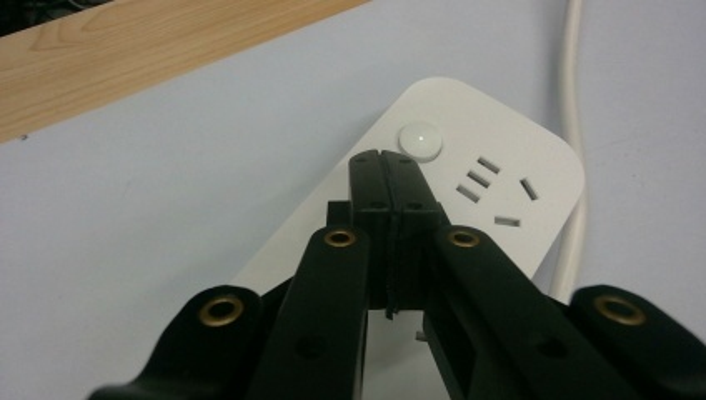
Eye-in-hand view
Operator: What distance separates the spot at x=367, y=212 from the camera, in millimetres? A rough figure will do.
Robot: 80 mm
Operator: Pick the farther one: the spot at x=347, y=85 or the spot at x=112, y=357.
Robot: the spot at x=347, y=85
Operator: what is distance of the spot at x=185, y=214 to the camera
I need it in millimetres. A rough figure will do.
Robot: 147 mm
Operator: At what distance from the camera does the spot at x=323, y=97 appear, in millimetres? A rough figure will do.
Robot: 169 mm
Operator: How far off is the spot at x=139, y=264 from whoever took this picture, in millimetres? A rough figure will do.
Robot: 139 mm
